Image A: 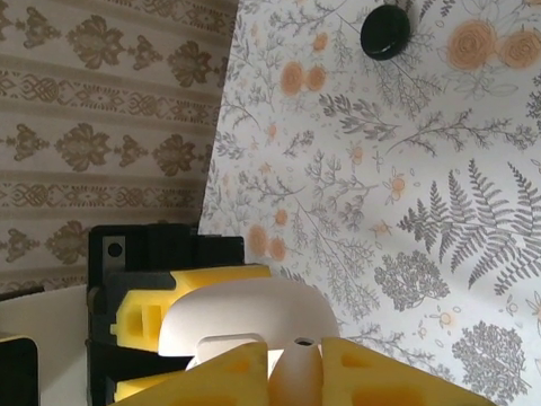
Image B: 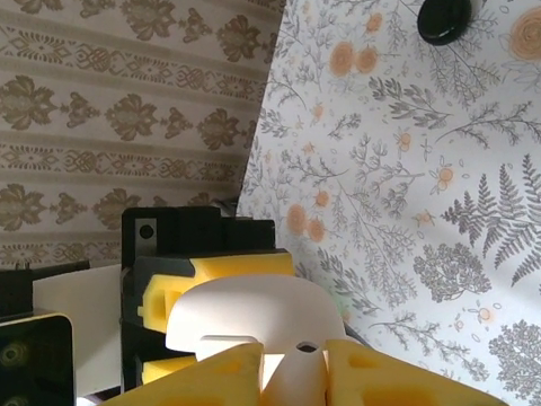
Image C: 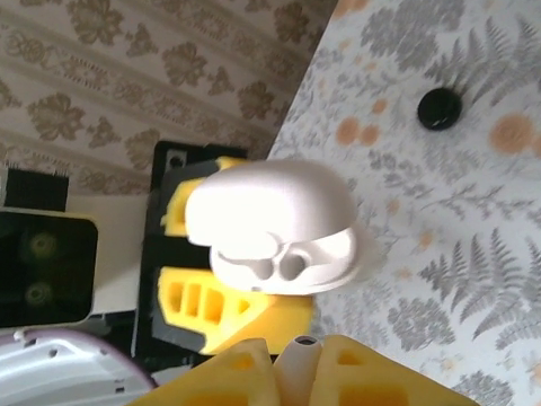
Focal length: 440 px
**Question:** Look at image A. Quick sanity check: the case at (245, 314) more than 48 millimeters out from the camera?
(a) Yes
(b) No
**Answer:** (a) Yes

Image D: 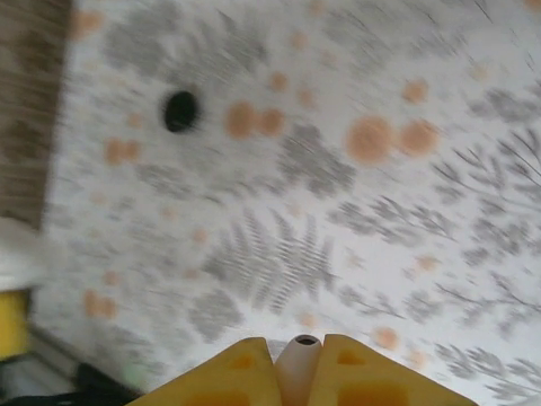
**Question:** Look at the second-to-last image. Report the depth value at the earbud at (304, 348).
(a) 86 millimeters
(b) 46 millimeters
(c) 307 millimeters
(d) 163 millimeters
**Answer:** (a) 86 millimeters

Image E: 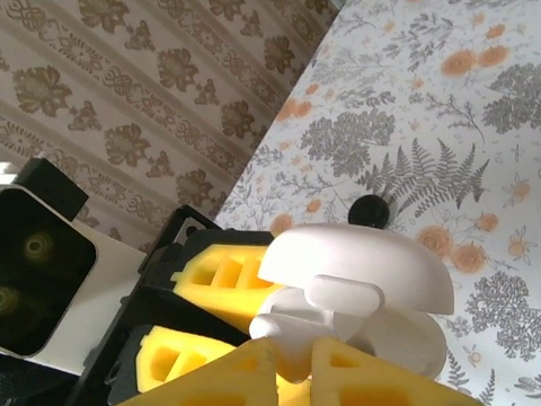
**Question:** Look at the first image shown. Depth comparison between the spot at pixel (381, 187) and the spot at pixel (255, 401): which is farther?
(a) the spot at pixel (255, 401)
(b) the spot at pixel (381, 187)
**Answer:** (b) the spot at pixel (381, 187)

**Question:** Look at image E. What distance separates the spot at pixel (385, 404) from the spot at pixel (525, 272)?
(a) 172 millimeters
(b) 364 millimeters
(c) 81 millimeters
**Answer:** (b) 364 millimeters

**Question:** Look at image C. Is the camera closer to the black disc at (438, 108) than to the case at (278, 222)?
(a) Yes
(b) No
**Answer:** (b) No

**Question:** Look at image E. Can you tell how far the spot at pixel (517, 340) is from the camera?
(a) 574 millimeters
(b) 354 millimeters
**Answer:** (b) 354 millimeters

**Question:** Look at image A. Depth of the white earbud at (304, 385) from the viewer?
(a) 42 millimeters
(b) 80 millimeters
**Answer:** (b) 80 millimeters

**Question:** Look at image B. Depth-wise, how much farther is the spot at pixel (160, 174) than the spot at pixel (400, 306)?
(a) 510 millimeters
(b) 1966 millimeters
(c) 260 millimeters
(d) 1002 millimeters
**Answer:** (c) 260 millimeters

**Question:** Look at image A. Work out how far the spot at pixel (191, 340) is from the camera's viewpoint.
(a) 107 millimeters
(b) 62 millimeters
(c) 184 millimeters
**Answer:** (a) 107 millimeters

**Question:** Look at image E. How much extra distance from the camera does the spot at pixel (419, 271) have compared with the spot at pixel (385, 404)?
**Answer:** 20 millimeters

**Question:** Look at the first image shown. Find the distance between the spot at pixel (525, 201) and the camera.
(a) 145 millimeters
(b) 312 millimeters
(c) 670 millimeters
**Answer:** (b) 312 millimeters

